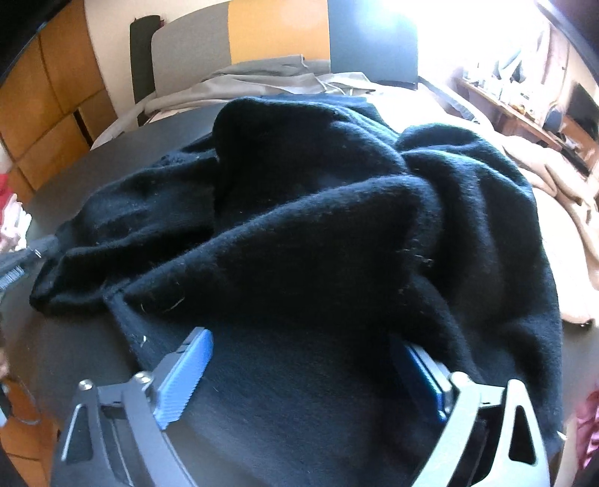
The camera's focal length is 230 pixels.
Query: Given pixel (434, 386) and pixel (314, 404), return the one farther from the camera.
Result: pixel (314, 404)
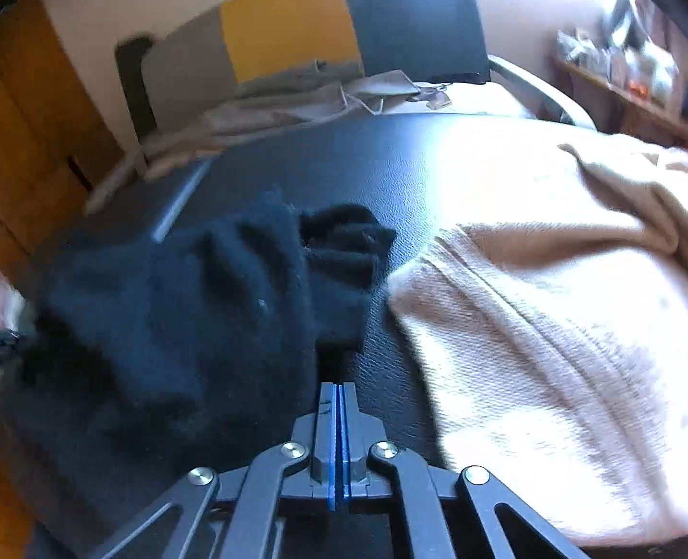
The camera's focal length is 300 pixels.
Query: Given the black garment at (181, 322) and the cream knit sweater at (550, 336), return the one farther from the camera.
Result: the black garment
